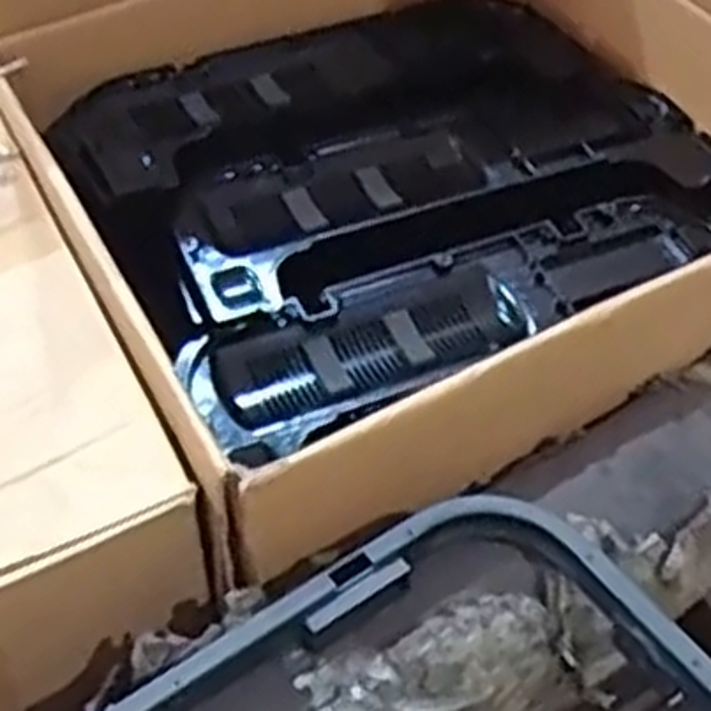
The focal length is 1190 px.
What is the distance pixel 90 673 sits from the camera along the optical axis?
0.792m

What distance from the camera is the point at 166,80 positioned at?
3.507 feet

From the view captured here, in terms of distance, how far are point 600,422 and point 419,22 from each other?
19.39 inches

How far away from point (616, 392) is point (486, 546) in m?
0.166

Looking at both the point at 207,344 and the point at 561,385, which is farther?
the point at 207,344

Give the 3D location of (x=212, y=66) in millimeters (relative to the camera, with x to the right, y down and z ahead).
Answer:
(-134, -272, 1090)

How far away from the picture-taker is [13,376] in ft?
2.625

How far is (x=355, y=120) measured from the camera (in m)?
1.064

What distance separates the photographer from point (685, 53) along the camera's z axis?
3.462 ft

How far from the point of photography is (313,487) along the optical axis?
739mm

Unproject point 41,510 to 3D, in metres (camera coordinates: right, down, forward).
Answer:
(-0.191, 0.093, 0.729)

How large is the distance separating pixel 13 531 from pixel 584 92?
25.44 inches

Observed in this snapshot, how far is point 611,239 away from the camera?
100.8 cm

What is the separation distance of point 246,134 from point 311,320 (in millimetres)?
201

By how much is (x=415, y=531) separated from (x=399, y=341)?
0.246 meters

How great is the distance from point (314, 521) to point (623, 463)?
0.682 feet

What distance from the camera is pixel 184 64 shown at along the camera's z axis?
1080 mm

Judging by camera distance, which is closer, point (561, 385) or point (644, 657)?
point (644, 657)

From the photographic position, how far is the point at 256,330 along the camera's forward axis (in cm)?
92.6

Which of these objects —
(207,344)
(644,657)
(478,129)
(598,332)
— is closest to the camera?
(644,657)

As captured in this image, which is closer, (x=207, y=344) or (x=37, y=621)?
(x=37, y=621)

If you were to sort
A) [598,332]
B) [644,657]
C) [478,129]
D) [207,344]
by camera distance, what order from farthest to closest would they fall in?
[478,129] > [207,344] > [598,332] > [644,657]

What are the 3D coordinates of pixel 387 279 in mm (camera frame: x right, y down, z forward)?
(25, -63, 962)
